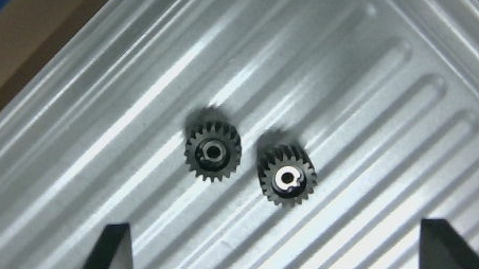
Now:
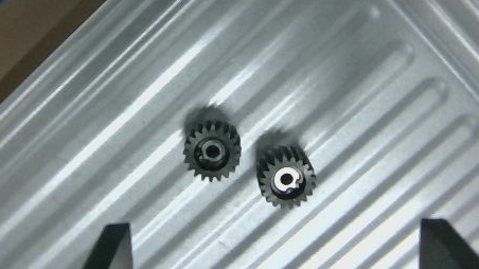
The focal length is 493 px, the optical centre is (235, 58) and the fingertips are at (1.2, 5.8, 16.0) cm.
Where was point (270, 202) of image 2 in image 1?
[271, 201]
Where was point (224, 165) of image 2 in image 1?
[225, 165]
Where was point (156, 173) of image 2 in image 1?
[158, 174]
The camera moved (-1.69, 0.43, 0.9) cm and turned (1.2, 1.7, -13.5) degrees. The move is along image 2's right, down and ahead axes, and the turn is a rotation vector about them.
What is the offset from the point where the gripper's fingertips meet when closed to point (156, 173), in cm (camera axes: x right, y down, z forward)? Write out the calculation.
Same point in image 1: (158, 174)
Lens distortion: small
Corrected for the turn = (158, 174) rotated by (-1.2, -1.7, 13.5) degrees = (116, 162)
Shift in x = 116 - 156 = -40 px
Pixels from centre = 116 - 235 = -119 px
Depth = (focal length * move right - pixels from centre * move ahead) / shift = (493 * (-1.69) - (-119) * 0.9) / (-40) = (-833.17 - (-107.1)) / (-40) = -726.07 / (-40) = 18.2 cm
Right of the camera = (x - centre x) * depth / focal length = (156 - 235) * 18.2 / 493 = -2.9 cm
Down from the camera = (y - centre y) * depth / focal length = (173 - 58) * 18.2 / 493 = 4.2 cm
Offset = (right, down, depth) - fingertips = (-2.9, 4.2, 18.2) - (1.2, 5.8, 16.0) = (-4.1, -1.6, 2.2) cm
Between the fingers? no
